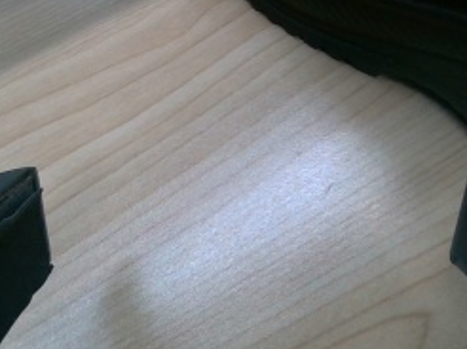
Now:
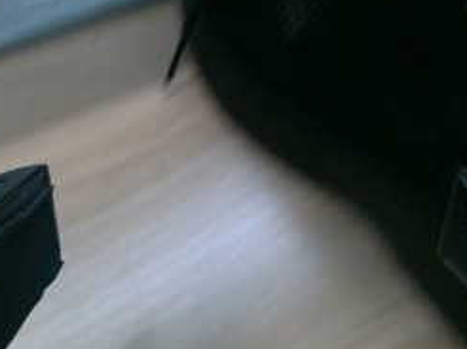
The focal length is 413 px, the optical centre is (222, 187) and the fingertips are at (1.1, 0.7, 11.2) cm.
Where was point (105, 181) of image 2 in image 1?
[123, 93]
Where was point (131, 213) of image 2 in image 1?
[155, 125]
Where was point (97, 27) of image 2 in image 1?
out of view
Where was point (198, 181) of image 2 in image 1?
[228, 83]
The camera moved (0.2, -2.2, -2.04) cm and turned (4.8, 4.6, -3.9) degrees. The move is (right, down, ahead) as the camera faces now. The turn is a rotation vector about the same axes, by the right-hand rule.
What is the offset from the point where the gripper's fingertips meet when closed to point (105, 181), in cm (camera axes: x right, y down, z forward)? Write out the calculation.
Same point in image 1: (123, 93)
Lens distortion: small
Corrected for the turn = (123, 93) rotated by (-4.8, -4.6, 3.9) degrees = (95, 119)
Shift in y = 119 − 181 = -62 px
Pixels from centre = 119 − 187 = -68 px
Depth = (focal length × move down − pixels from centre × move ahead) / shift = (413 × (-2.2) − (-68) × (-2.04)) / (-62) = (-908.6 − 138.72) / (-62) = -1047.32 / (-62) = 16.9 cm
Right of the camera = (x − centre x) × depth / focal length = (105 − 222) × 16.9 / 413 = -4.8 cm
Down from the camera = (y − centre y) × depth / focal length = (181 − 187) × 16.9 / 413 = -0.2 cm
Offset = (right, down, depth) − fingertips = (-4.8, -0.2, 16.9) − (1.1, 0.7, 11.2) = (-5.9, -0.9, 5.7) cm
Between the fingers? no
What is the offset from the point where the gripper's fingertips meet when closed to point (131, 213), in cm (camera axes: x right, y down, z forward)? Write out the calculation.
Same point in image 1: (155, 125)
Lens distortion: small
Corrected for the turn = (155, 125) rotated by (-4.8, -4.6, 3.9) degrees = (125, 154)
Shift in y = 154 − 213 = -59 px
Pixels from centre = 154 − 187 = -33 px
Depth = (focal length × move down − pixels from centre × move ahead) / shift = (413 × (-2.2) − (-33) × (-2.04)) / (-59) = (-908.6 − 67.32) / (-59) = -975.92 / (-59) = 16.5 cm
Right of the camera = (x − centre x) × depth / focal length = (131 − 222) × 16.5 / 413 = -3.6 cm
Down from the camera = (y − centre y) × depth / focal length = (213 − 187) × 16.5 / 413 = 1.0 cm
Offset = (right, down, depth) − fingertips = (-3.6, 1.0, 16.5) − (1.1, 0.7, 11.2) = (-4.7, 0.3, 5.3) cm
Between the fingers? no
